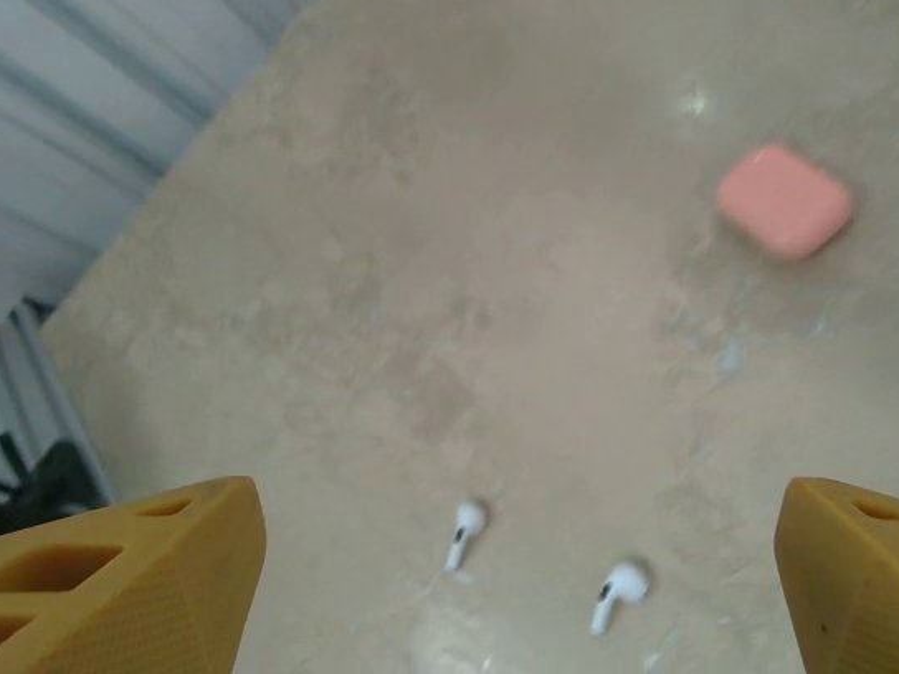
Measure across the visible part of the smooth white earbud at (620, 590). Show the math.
Actual size ≈ 3.1 cm
Opposite edges: (592, 619), (642, 569)
Apparent size = √((642 - 592)² + (619 - 569)²) = 71 px
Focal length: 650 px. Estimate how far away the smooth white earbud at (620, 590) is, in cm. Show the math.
Depth = focal length · actual size / apparent size = 650 · 3.1 / 71 = 28.4 cm
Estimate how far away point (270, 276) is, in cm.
48.2
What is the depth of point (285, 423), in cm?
41.3
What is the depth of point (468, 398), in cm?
36.0
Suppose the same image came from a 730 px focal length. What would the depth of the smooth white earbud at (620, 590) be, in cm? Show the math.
Depth = focal length · actual size / apparent size = 730 · 3.1 / 71 = 31.9 cm
